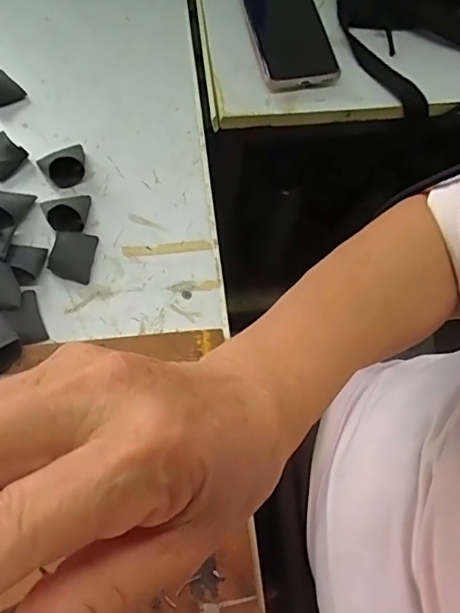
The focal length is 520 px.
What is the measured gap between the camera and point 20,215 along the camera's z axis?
1.432 ft

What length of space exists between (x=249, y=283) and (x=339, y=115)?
1.797 ft

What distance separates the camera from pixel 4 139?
45.0 centimetres

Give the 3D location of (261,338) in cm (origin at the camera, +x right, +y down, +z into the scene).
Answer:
(1.3, 1.3, 21.0)

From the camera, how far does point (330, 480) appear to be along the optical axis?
0.37 m

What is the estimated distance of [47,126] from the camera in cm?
47.9

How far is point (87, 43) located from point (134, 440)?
1.679 feet

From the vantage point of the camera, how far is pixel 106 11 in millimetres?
537

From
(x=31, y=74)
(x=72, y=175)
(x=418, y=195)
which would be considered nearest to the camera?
(x=418, y=195)

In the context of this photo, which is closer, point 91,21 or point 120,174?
point 120,174

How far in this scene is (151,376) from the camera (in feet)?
0.46

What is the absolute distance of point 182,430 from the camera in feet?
0.41

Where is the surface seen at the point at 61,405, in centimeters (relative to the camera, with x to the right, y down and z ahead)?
(-4.2, 2.5, 12.6)

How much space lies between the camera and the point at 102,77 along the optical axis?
50.7 cm

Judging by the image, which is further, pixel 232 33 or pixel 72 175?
pixel 232 33

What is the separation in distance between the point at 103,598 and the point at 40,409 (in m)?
0.05

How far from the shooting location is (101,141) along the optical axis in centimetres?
47.7

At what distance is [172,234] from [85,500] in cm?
35.1

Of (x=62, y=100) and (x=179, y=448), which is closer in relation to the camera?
(x=179, y=448)

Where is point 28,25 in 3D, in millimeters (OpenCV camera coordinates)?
(-207, -287, 527)

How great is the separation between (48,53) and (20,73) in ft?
0.12

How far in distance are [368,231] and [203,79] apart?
0.30 m

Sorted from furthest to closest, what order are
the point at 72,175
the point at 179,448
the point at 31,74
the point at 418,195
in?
1. the point at 31,74
2. the point at 72,175
3. the point at 418,195
4. the point at 179,448
